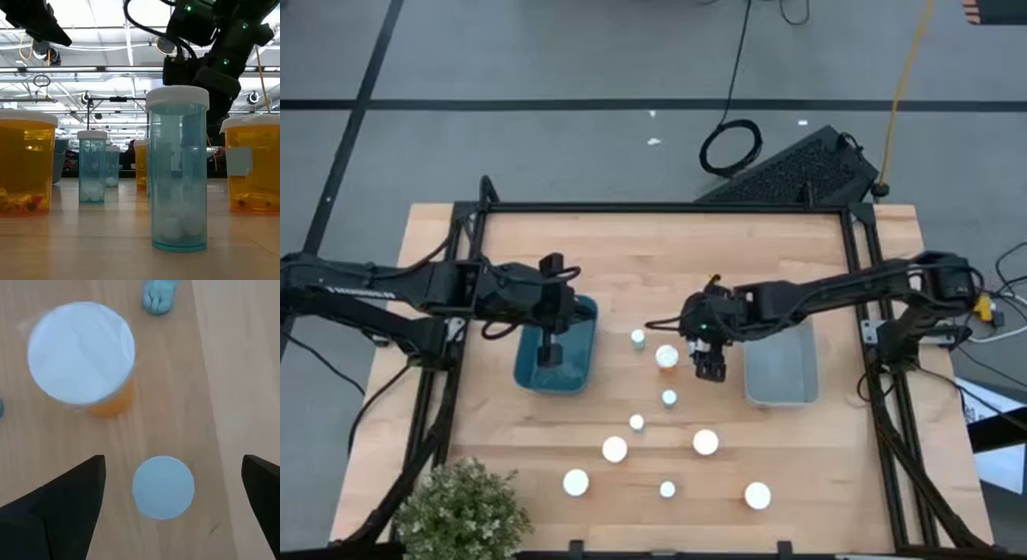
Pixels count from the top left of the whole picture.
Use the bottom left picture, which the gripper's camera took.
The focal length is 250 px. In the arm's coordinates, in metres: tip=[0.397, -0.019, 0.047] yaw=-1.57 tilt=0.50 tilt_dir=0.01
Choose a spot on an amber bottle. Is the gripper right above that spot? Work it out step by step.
Amber bottle: at (79, 354)
Spot straight below the gripper: (173, 463)
Offset right in the image: about -0.039 m
Offset up in the image: about 0.045 m
Image right, in the arm's axes = (cos(yaw), sin(yaw)) = (cos(-1.57), sin(-1.57)) = (0.001, -1.000)
Image up, in the arm's axes = (-sin(yaw), cos(yaw)) = (1.000, 0.001)
Move = offset right * image right + offset up * image up = -0.039 * (0.001, -1.000) + 0.045 * (1.000, 0.001) = (0.045, 0.039) m
New position = tip + move = (0.397, -0.019) + (0.045, 0.039) = (0.442, 0.020) m
Length of the move = sqrt(0.045^2 + 0.039^2) = 0.060 m
Lined up (within 0.02 m)? 0.060 >= 0.02, so no
